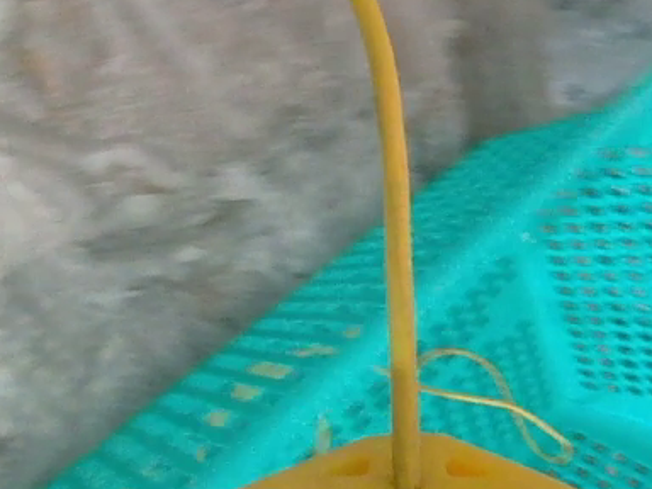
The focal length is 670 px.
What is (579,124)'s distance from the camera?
0.870 ft

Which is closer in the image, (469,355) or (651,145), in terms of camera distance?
(651,145)

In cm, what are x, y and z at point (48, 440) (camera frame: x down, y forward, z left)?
(6.4, 22.9, 9.0)

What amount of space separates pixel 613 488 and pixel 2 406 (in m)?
0.32

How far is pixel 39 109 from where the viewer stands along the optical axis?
0.703ft

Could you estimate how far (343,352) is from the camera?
0.17m

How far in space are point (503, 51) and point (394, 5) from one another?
0.08 m

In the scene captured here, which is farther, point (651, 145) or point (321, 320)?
point (651, 145)

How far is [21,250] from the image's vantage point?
0.22 metres

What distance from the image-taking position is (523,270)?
0.37 m

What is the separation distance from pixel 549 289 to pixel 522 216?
0.20 metres

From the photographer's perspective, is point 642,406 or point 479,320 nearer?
point 479,320

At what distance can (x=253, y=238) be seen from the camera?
26.7 centimetres

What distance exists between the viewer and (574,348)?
0.39m

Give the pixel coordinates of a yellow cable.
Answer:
[393,155]

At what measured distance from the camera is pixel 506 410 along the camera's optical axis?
37.8cm

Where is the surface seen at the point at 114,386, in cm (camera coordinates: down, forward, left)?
(4.9, 24.0, 7.2)

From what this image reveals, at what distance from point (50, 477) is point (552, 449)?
0.29m
